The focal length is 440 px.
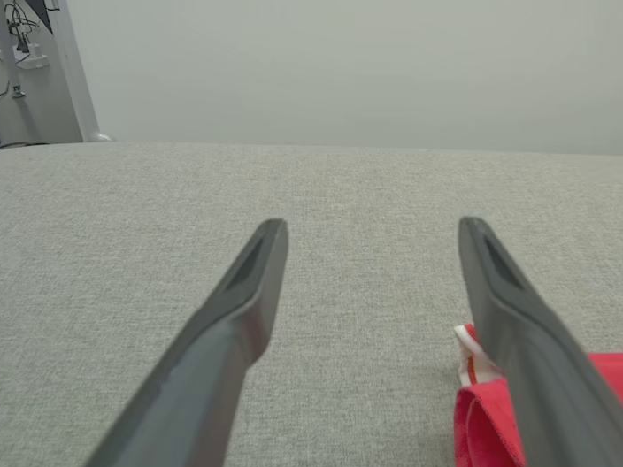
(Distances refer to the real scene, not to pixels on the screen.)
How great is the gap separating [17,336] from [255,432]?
0.453 feet

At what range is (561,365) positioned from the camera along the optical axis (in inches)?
2.62

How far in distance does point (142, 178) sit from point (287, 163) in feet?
0.39

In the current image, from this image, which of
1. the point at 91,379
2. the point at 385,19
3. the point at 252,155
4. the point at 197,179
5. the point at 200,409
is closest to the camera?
the point at 200,409

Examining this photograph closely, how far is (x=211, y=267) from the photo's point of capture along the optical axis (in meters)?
0.27

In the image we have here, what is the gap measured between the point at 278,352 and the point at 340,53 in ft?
1.59

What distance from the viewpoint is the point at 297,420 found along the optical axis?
200 mm

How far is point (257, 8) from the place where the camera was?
55.8cm

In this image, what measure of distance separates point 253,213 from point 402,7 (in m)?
0.40

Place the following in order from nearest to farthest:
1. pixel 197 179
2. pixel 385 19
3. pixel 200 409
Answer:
1. pixel 200 409
2. pixel 197 179
3. pixel 385 19

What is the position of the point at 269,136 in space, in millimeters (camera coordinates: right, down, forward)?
(-65, -153, 675)

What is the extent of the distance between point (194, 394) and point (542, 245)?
0.28 m

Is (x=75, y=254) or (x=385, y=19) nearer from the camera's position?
(x=75, y=254)

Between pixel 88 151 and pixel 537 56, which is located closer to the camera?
pixel 88 151

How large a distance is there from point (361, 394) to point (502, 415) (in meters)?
0.08

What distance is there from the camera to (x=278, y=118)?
65.9 centimetres

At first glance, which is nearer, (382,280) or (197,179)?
(382,280)

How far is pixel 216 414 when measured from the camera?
7.1 cm

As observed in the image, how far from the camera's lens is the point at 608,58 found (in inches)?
22.53

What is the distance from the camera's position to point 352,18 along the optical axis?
55.9cm

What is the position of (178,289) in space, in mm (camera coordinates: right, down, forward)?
(-76, 32, 260)

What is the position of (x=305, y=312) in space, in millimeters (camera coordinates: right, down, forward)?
(-3, 44, 245)

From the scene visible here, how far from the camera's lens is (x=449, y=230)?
0.30 m
